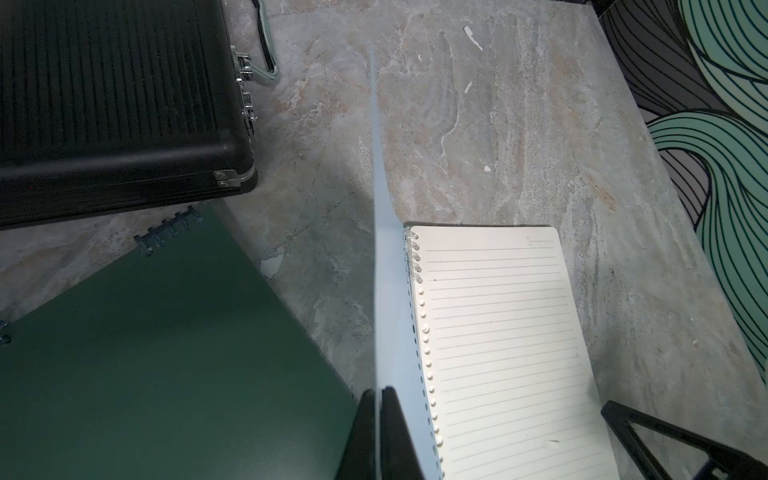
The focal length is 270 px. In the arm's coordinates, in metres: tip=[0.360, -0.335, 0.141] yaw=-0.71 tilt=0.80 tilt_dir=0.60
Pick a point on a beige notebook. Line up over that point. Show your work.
Beige notebook: at (513, 401)
Where the gripper would land: (338, 360)
Gap right in the image: about 0.157 m
Gap up in the image: about -0.035 m
Image right, in the arm's axes = (cos(yaw), sin(yaw)) = (cos(-0.71), sin(-0.71)) = (0.758, -0.652)
Image up, in the arm's axes = (-sin(yaw), cos(yaw)) = (0.652, 0.758)
Move = gap right * image right + gap up * image up = 0.157 * (0.758, -0.652) + (-0.035) * (0.652, 0.758) = (0.096, -0.129) m
Goal = tip + move = (0.360, -0.335) + (0.096, -0.129) = (0.456, -0.464) m
Distance to move = sqrt(0.096^2 + (-0.129)^2) = 0.161 m
Lined up before moving (within 0.02 m)? 0.161 >= 0.02, so no
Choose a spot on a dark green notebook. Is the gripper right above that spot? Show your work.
Dark green notebook: at (166, 375)
Where the gripper would land: (338, 360)
Gap right in the image: about -0.115 m
Gap up in the image: about -0.005 m
Image right, in the arm's axes = (cos(yaw), sin(yaw)) = (cos(-0.71), sin(-0.71)) = (0.758, -0.652)
Image up, in the arm's axes = (-sin(yaw), cos(yaw)) = (0.652, 0.758)
Move = gap right * image right + gap up * image up = -0.115 * (0.758, -0.652) + (-0.005) * (0.652, 0.758) = (-0.090, 0.071) m
Goal = tip + move = (0.360, -0.335) + (-0.090, 0.071) = (0.270, -0.264) m
Distance to move = sqrt((-0.090)^2 + 0.071^2) = 0.115 m
Lined up (within 0.02 m)? 0.115 >= 0.02, so no
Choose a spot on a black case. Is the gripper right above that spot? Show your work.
Black case: at (126, 114)
Where the gripper would land: (338, 360)
Gap right in the image: about -0.140 m
Gap up in the image: about 0.138 m
Image right, in the arm's axes = (cos(yaw), sin(yaw)) = (cos(-0.71), sin(-0.71)) = (0.758, -0.652)
Image up, in the arm's axes = (-sin(yaw), cos(yaw)) = (0.652, 0.758)
Move = gap right * image right + gap up * image up = -0.140 * (0.758, -0.652) + 0.138 * (0.652, 0.758) = (-0.016, 0.196) m
Goal = tip + move = (0.360, -0.335) + (-0.016, 0.196) = (0.344, -0.139) m
Distance to move = sqrt((-0.016)^2 + 0.196^2) = 0.197 m
Lined up (within 0.02 m)? 0.197 >= 0.02, so no
